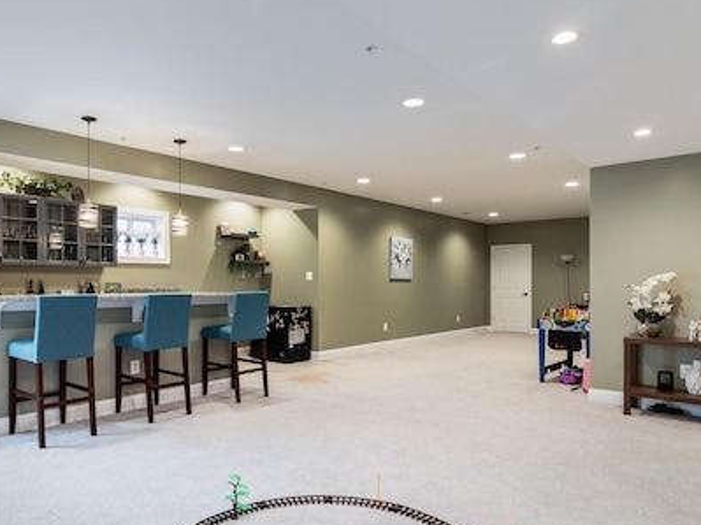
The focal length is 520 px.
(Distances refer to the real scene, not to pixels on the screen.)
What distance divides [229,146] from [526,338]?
25.4ft

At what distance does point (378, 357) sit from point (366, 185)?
100 inches

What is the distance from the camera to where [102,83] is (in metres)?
3.43

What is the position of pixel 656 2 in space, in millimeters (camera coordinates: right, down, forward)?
(1258, -1081, 2431)

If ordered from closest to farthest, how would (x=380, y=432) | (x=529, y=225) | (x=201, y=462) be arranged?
(x=201, y=462), (x=380, y=432), (x=529, y=225)

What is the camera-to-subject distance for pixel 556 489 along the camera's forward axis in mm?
2946

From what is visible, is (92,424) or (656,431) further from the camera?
(656,431)

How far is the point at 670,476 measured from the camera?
3253 millimetres

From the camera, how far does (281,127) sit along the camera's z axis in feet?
15.0

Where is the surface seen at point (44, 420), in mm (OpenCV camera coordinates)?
(-2226, 1151, 3448)

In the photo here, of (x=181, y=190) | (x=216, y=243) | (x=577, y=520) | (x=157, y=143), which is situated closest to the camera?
(x=577, y=520)

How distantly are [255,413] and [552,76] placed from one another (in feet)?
10.7

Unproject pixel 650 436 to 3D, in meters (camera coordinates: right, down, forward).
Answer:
(2.22, 1.32, 4.13)

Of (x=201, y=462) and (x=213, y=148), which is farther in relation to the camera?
(x=213, y=148)

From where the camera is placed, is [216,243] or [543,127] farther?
[216,243]

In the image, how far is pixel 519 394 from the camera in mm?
5442

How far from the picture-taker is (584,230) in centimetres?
1115

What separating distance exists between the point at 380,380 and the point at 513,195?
13.1ft

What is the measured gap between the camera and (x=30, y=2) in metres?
2.42

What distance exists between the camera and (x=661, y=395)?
474 centimetres

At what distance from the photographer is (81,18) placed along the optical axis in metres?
2.60

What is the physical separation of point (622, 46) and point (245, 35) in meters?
1.93

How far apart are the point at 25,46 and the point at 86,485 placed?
2.54m
